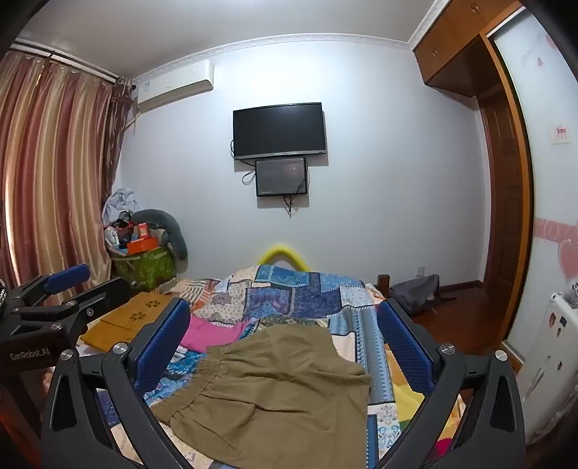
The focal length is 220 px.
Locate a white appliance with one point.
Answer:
[549, 360]

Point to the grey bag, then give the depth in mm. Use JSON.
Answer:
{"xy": [415, 292], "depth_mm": 1477}

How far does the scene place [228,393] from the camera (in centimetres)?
32.9

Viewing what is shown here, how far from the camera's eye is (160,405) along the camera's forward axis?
286mm

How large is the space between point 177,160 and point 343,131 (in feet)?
4.739

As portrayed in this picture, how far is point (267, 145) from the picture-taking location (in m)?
1.613

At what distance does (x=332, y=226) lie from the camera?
5.729 feet

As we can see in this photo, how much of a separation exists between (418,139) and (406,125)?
16.0 centimetres

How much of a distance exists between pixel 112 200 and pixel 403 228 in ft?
8.751

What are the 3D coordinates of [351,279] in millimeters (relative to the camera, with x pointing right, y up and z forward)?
(299, -176, 927)

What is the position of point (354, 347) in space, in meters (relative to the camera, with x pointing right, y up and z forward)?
(0.200, -0.303, 0.550)

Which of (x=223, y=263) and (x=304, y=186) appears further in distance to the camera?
(x=223, y=263)

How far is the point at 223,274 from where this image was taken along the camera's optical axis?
1902mm

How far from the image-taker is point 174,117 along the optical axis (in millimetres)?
1706

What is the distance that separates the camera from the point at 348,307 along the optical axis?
721 millimetres

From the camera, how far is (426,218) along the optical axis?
1654mm

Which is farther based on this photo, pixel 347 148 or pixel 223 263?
pixel 223 263

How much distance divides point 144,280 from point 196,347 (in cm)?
121.4

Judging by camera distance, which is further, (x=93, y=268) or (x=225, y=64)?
(x=225, y=64)
